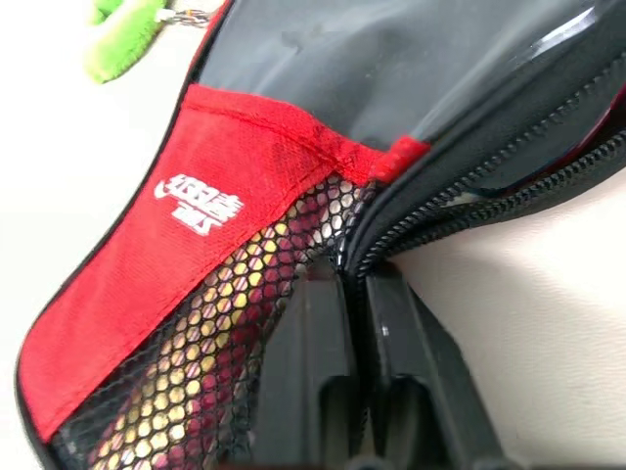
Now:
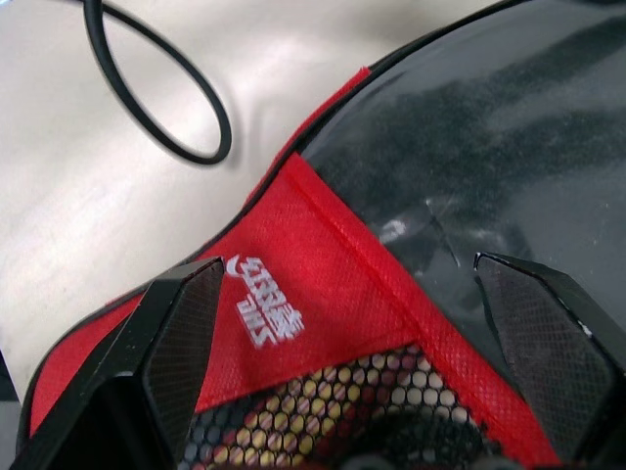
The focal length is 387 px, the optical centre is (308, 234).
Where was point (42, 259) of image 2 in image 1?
out of view
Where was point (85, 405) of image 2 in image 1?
on the gripper
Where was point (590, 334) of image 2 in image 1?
on the gripper
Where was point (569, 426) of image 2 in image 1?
on the gripper
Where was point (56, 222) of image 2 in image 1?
out of view
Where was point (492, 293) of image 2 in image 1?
on the gripper
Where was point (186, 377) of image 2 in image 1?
on the gripper
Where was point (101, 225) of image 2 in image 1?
out of view
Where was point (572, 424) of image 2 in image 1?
on the gripper
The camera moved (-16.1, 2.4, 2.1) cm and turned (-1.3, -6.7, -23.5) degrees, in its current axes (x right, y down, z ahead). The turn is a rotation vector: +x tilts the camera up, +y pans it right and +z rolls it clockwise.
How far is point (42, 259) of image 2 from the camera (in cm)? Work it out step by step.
Match in image 1: out of view, so can't triangulate
Depth ≈ 19.9 cm
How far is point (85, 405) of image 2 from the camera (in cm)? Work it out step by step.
Match in image 1: it moves with the camera, so can't triangulate
Depth ≈ 5.5 cm
